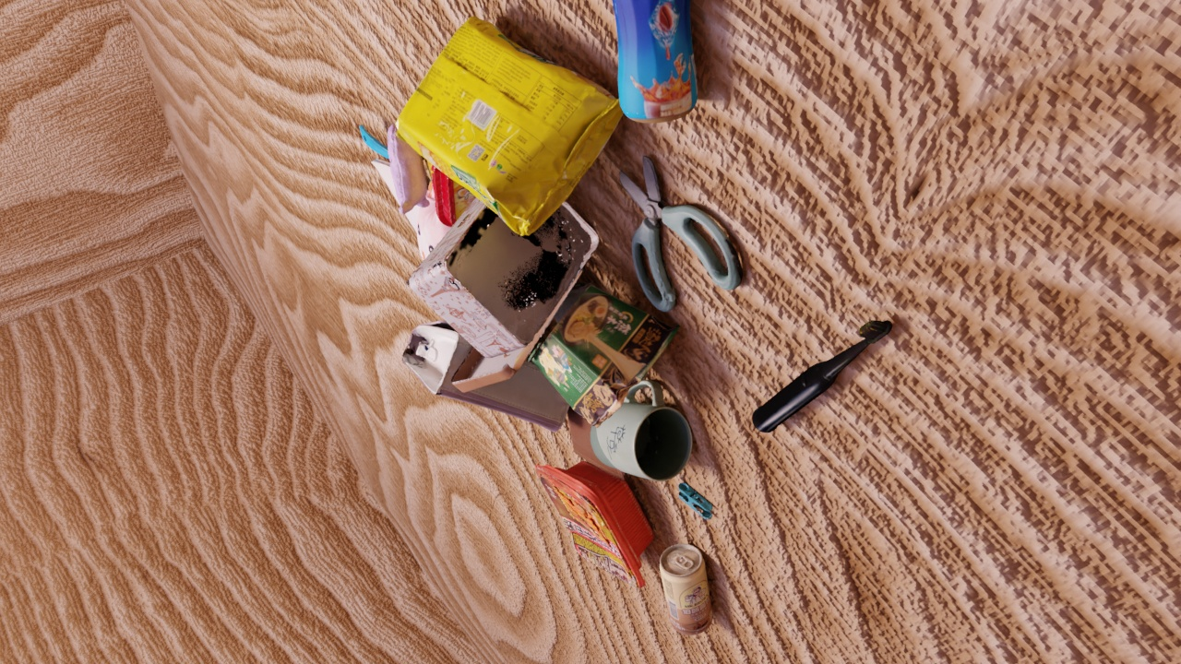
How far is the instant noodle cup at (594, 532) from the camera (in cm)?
118.2
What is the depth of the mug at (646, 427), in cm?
99.1
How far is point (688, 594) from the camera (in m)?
1.074
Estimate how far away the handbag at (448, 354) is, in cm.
113.1
